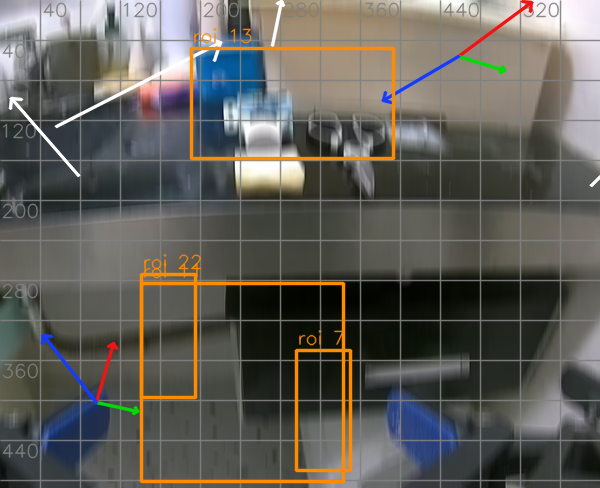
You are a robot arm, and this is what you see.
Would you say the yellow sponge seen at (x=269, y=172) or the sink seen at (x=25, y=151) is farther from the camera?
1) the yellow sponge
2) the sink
2
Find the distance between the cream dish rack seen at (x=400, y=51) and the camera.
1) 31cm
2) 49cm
2
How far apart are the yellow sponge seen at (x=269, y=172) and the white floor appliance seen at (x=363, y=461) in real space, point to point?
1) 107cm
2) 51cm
2
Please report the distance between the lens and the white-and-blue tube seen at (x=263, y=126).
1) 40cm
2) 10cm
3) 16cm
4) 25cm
1
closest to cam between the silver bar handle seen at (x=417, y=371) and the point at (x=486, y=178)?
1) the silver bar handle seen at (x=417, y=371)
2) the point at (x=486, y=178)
2
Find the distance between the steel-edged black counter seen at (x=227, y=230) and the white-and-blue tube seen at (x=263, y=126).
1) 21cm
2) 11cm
2
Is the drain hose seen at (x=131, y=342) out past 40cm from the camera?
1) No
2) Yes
2
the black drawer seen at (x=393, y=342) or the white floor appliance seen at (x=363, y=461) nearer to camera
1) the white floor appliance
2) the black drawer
2
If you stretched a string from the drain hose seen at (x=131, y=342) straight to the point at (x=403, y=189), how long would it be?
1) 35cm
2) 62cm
2
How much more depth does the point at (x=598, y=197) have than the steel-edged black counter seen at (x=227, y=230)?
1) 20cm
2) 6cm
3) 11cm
2
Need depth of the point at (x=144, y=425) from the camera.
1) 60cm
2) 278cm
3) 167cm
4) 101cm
4
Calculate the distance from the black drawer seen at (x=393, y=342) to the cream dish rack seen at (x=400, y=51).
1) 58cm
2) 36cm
2
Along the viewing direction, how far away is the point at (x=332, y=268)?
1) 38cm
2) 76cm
1
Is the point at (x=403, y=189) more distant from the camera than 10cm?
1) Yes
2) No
1
